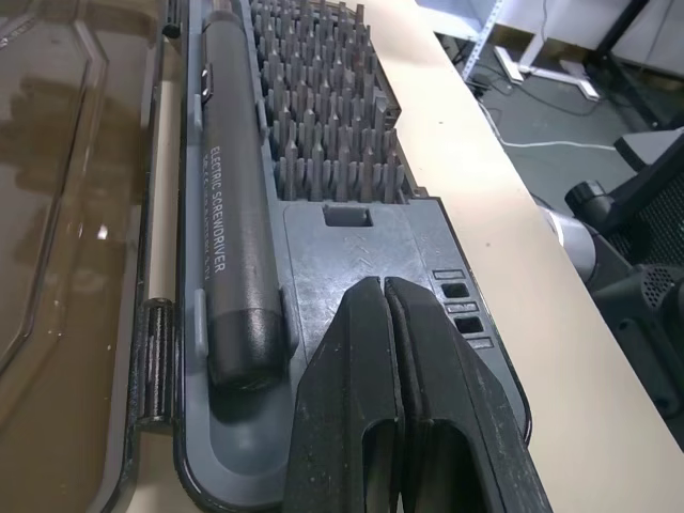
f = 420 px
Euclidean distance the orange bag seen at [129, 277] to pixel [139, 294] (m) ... Not in view
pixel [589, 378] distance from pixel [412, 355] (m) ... 0.10
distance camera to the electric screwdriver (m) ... 0.10
